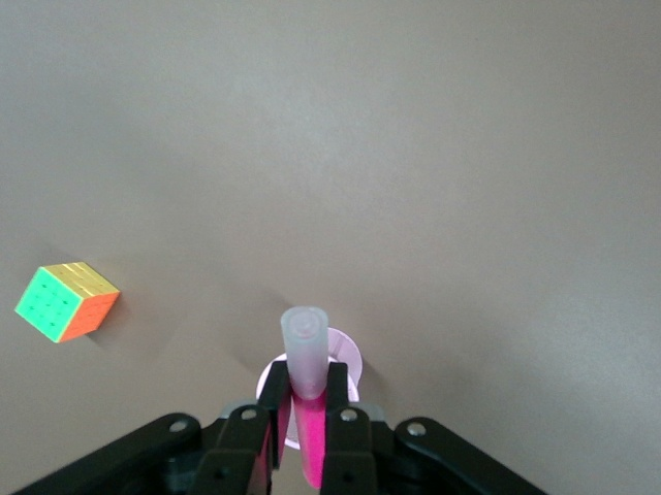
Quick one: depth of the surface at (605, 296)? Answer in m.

~0.392 metres

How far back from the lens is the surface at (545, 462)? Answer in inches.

~16.2 inches

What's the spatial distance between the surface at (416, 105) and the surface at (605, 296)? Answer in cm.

~26.7 centimetres

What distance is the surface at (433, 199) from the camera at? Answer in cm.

~41.0 centimetres

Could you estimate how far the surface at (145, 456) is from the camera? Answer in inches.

~3.9 inches

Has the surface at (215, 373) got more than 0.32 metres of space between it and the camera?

Yes

